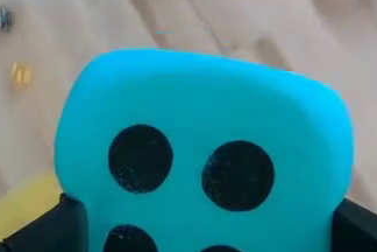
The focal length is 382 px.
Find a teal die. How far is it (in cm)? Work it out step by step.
Position in the image: (204, 203)
Endpoints: (63, 189), (330, 230)
Size in pixels = sqrt((330 - 63)^2 + (230 - 189)^2) = 270 px
Actual size: about 6.7 cm
Depth = focal length * actual size / size in pixels = 382 * 6.7 / 270 = 9.5 cm
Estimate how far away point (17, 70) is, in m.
0.35
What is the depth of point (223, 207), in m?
0.09
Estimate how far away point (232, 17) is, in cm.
33.0
